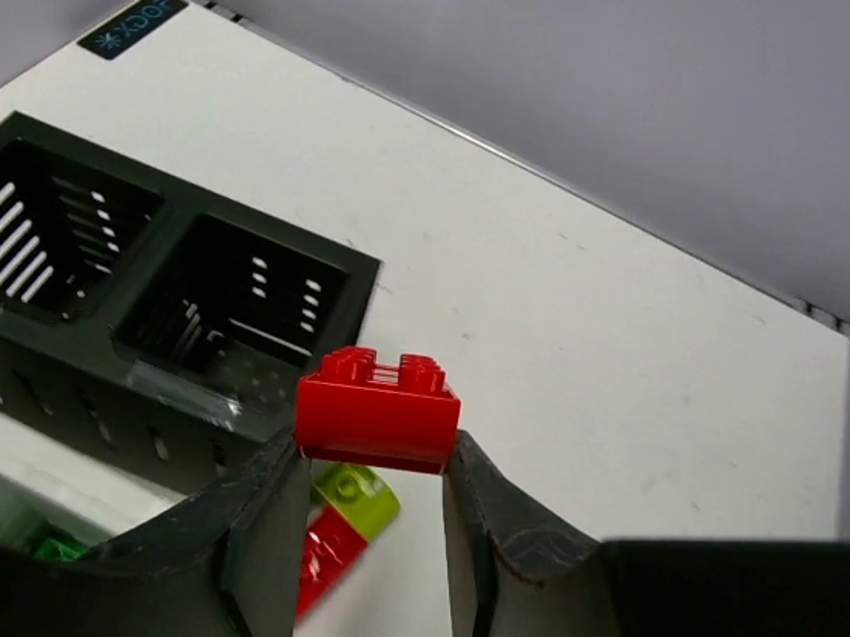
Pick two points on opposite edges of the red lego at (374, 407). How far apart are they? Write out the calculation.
True size ≈ 3.1 cm
Edges: (298, 397), (457, 419)
Size in pixels = √((457 − 298)² + (419 − 397)²) = 161 px
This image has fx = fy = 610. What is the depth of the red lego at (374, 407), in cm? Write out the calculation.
Distance from the camera = focal length × true size ÷ size in pixels = 610 × 3.1 ÷ 161 = 11.7 cm
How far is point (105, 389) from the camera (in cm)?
24.0
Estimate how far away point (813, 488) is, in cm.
44.1
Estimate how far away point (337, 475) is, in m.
0.35
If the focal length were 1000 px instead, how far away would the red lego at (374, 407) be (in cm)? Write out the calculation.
Distance from the camera = focal length × true size ÷ size in pixels = 1000 × 3.1 ÷ 161 = 19.3 cm
